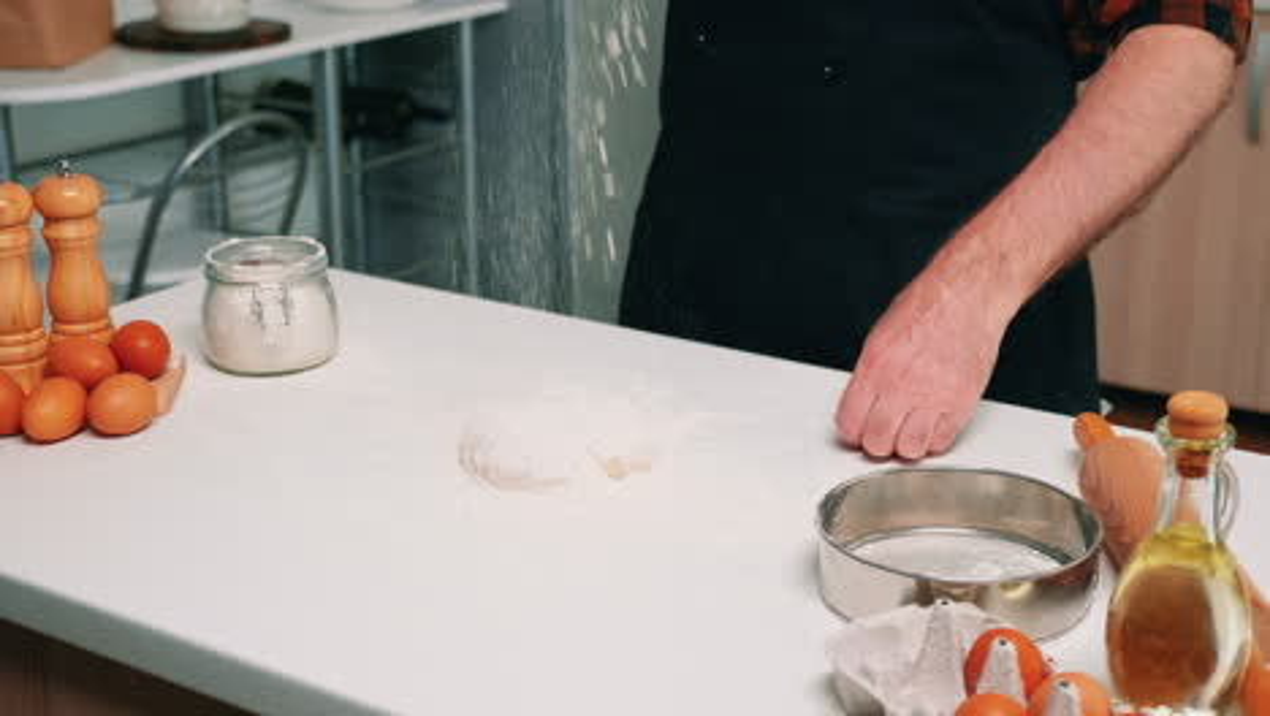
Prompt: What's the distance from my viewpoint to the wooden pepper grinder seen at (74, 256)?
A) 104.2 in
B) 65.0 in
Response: A)

